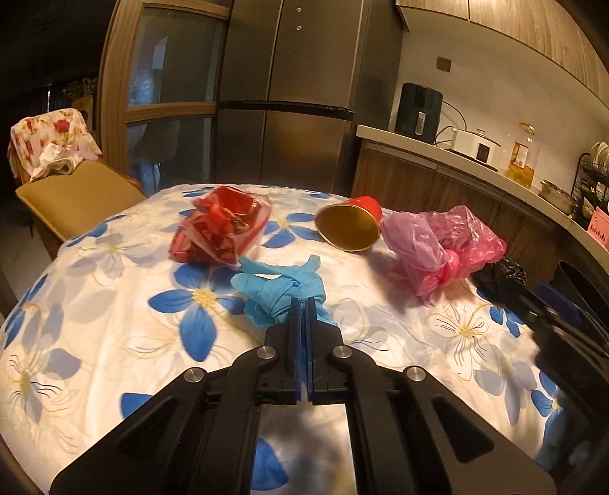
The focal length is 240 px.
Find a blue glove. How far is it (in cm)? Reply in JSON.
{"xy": [280, 288], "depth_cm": 13.8}
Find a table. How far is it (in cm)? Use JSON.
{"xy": [114, 305], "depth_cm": 14.5}
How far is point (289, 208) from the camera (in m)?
0.37
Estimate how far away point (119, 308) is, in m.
0.14
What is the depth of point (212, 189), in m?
0.44
